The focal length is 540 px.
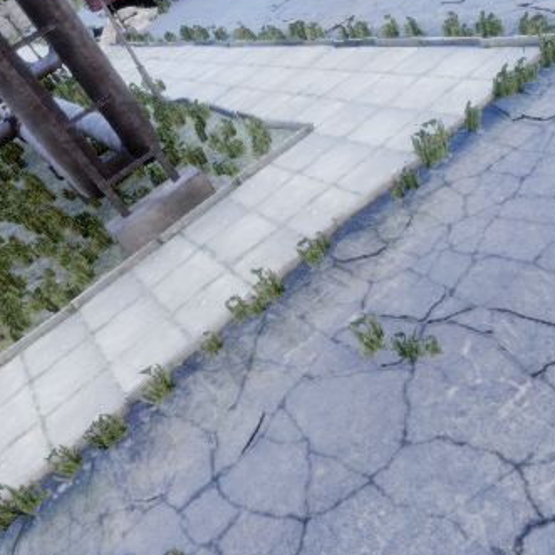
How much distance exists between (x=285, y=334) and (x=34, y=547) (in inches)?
126

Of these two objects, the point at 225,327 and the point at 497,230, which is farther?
the point at 225,327

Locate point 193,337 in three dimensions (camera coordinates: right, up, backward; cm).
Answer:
(-96, -74, -660)

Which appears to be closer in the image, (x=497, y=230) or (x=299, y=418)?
(x=299, y=418)

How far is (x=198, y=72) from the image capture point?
17075 millimetres

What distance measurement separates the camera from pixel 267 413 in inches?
208

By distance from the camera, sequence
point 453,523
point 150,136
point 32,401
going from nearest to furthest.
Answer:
1. point 453,523
2. point 32,401
3. point 150,136

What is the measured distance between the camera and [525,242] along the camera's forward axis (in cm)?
525

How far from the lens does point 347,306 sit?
5.88 metres

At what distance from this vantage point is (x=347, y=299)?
235 inches

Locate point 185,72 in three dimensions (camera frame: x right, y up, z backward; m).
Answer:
(-2.80, 6.49, -17.97)

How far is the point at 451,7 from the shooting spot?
1134 centimetres

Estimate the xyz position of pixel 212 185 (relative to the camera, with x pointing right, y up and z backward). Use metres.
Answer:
(-1.12, 1.67, -10.17)

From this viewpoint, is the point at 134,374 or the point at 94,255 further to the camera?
the point at 94,255

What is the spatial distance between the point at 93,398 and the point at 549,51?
783 cm

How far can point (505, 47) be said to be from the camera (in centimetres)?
874

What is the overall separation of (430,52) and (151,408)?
8.16 m

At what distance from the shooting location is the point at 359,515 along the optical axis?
4.02 meters

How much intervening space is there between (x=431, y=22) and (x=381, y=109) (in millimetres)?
3546

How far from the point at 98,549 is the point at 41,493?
46.4 inches

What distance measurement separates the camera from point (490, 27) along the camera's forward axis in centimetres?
923

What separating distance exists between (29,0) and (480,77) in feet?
21.8

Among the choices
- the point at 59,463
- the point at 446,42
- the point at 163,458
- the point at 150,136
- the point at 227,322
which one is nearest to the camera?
the point at 163,458
